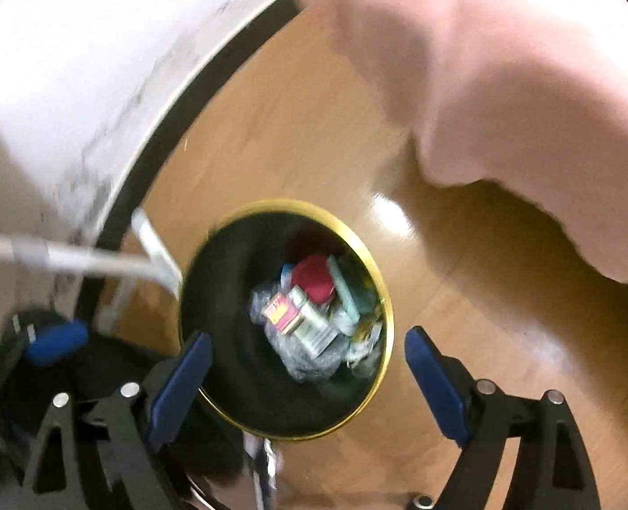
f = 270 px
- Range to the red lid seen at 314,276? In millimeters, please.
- Around 410mm
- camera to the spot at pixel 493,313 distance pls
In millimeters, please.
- Around 385mm
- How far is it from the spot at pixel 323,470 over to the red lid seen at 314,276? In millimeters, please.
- Around 413mm
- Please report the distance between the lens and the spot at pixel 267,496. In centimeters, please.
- Around 39.9cm
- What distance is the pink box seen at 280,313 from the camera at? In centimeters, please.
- Around 40.0cm
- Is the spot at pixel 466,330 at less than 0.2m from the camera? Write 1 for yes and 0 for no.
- 0
